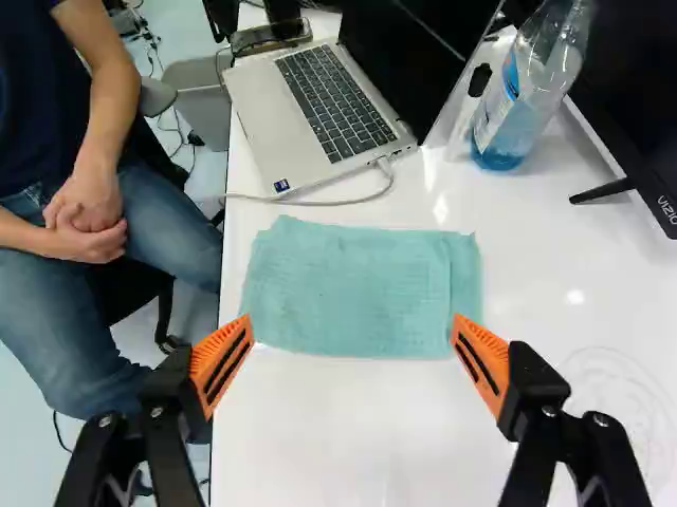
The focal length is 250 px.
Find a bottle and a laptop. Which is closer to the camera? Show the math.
Bottle: at (502, 131), depth ≈ 28.8 cm
Laptop: at (269, 138), depth ≈ 36.5 cm
Comparison: 28.8 < 36.5
Closer to the camera: bottle
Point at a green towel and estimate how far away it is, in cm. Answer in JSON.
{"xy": [353, 290], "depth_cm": 26.1}
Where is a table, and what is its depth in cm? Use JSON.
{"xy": [318, 424], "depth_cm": 22.6}
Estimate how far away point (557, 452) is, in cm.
8.9
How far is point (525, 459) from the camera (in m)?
0.086
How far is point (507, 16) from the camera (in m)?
0.424
